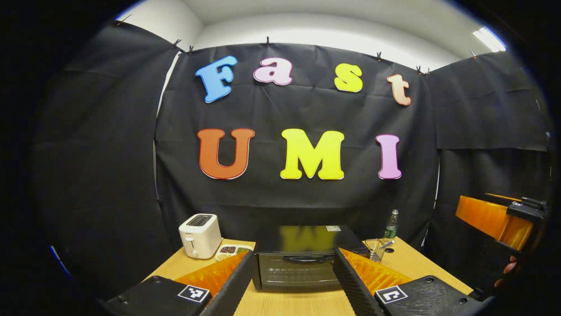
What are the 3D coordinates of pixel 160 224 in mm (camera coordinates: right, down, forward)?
(-689, 386, 746)

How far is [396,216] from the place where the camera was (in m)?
0.586

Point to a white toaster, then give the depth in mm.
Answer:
(200, 235), 527 mm

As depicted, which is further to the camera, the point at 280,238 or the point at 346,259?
the point at 280,238

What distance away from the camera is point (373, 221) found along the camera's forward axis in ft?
2.657

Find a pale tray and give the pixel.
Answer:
(232, 250)

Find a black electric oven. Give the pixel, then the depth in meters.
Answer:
[301,255], 0.345 meters

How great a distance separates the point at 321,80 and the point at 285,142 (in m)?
0.464

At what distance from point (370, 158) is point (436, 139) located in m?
0.461

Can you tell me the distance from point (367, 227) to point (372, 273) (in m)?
0.908

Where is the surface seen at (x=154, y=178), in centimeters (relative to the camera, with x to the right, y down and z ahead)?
(-68.5, 9.4, 76.4)

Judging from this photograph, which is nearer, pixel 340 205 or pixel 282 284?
pixel 282 284

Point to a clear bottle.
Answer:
(390,224)

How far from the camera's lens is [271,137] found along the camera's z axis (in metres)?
0.885

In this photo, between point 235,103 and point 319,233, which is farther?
point 235,103

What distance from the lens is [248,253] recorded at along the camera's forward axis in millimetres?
126

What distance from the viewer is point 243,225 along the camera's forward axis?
82.4 cm

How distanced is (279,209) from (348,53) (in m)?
1.159

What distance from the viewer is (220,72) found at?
3.003ft

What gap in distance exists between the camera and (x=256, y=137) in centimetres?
88.2

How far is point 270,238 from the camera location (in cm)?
43.7
